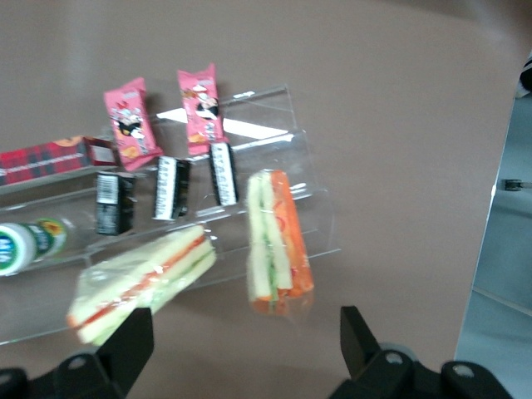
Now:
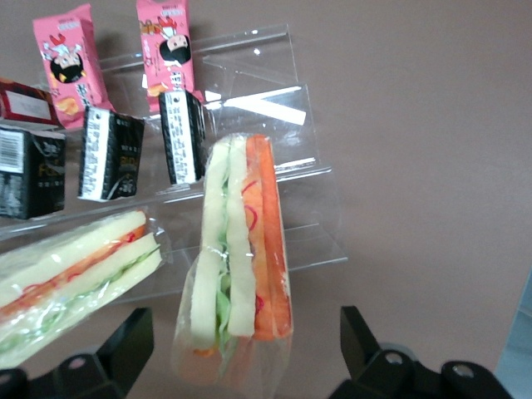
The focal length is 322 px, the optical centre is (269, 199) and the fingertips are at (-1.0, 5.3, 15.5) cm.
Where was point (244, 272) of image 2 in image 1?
[281, 255]
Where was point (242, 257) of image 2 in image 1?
[279, 247]
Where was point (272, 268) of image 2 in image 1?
[298, 252]
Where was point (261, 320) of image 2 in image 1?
[295, 281]
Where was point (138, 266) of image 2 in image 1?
[202, 262]
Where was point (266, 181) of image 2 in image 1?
[287, 201]
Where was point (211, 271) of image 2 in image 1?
[262, 255]
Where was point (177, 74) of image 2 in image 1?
[210, 125]
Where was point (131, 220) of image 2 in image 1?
[196, 231]
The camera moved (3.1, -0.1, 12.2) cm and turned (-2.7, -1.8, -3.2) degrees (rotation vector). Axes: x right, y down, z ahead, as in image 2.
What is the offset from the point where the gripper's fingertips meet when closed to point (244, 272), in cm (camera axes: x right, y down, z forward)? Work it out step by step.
Same point in image 1: (281, 255)
Lens distortion: small
Without the rotation = (281, 255) rotated by (2.7, 1.8, 3.2) degrees = (288, 240)
Parallax in x = 288 − 244 = 44 px
Pixels from centre = 288 − 269 = 19 px
Depth = (focal length × move right − pixels from centre × move ahead) ÷ parallax = (322 × 3.1 − 19 × 12.2) ÷ 44 = (998.2 − 231.8) ÷ 44 = 766.4 ÷ 44 = 17.4 cm
Right of the camera = (x − centre x) × depth ÷ focal length = (244 − 269) × 17.4 ÷ 322 = -1.4 cm
Down from the camera = (y − centre y) × depth ÷ focal length = (272 − 199) × 17.4 ÷ 322 = 3.9 cm
Offset = (right, down, depth) − fingertips = (-1.4, 3.9, 17.4) − (-1.0, 5.3, 15.5) = (-0.4, -1.4, 1.9) cm
Between the fingers? no
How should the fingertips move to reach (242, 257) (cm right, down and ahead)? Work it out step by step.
Same point in image 1: (279, 247)
Lens distortion: small
Without the rotation = (279, 247) rotated by (2.7, 1.8, 3.2) degrees = (287, 232)
Parallax in x = 287 − 242 = 45 px
Pixels from centre = 287 − 269 = 18 px
Depth = (focal length × move right − pixels from centre × move ahead) ÷ parallax = (322 × 3.1 − 18 × 12.2) ÷ 45 = (998.2 − 219.6) ÷ 45 = 778.6 ÷ 45 = 17.3 cm
Right of the camera = (x − centre x) × depth ÷ focal length = (242 − 269) × 17.3 ÷ 322 = -1.5 cm
Down from the camera = (y − centre y) × depth ÷ focal length = (257 − 199) × 17.3 ÷ 322 = 3.1 cm
Offset = (right, down, depth) − fingertips = (-1.5, 3.1, 17.3) − (-1.0, 5.3, 15.5) = (-0.5, -2.2, 1.8) cm
Between the fingers? no
